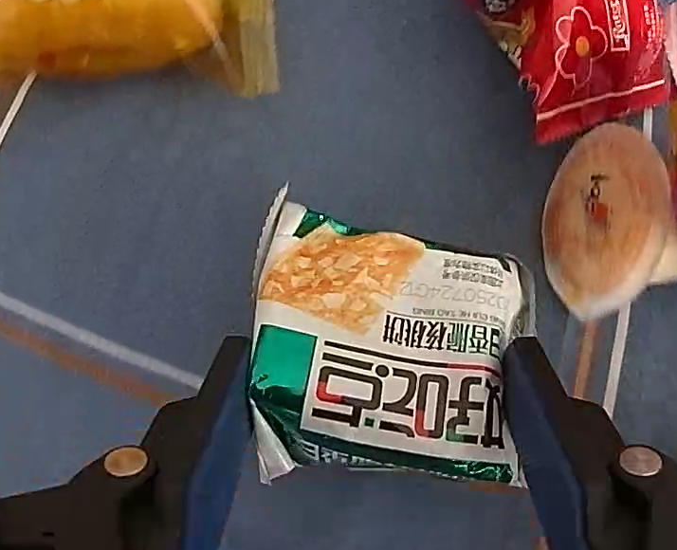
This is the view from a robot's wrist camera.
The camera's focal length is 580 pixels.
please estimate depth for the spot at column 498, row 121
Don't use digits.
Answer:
sixteen centimetres
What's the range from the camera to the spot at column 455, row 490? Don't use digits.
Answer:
fourteen centimetres
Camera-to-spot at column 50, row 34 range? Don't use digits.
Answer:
fourteen centimetres
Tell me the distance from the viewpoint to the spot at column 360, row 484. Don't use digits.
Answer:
fourteen centimetres
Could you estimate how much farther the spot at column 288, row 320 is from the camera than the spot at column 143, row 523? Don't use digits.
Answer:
four centimetres
